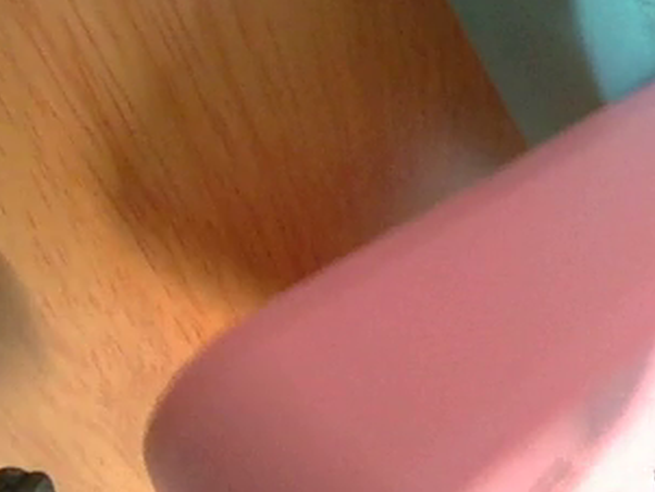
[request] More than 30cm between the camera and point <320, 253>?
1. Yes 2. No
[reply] 2
